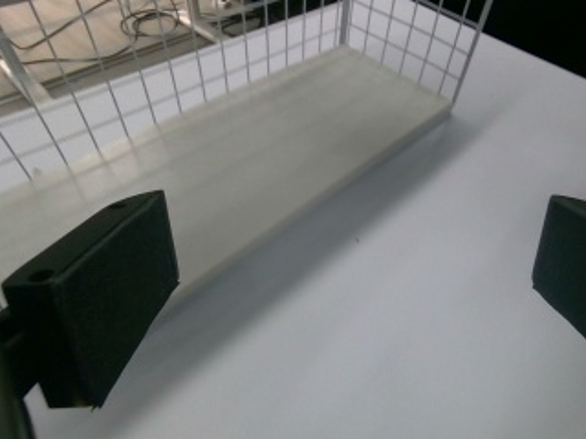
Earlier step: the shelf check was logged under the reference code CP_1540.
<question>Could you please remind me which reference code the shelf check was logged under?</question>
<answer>The shelf check was logged under the reference code CP_1540.</answer>
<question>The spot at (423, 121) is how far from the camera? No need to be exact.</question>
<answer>Approx. 360mm.</answer>
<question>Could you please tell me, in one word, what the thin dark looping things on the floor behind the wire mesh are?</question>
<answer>Cables</answer>
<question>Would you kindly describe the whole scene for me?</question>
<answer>A pale, flat board with wire mesh along its back and far end rests on a smooth white surface. Two dark gripper fingers reach in from the left and right edges of the view. Behind the mesh, some dark cables lie on the floor.</answer>
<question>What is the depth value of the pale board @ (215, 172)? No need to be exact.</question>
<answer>Approx. 314mm.</answer>
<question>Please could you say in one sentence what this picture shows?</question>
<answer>The picture shows a robot gripper's view of an empty pale shelf with wire mesh sides on a white surface.</answer>
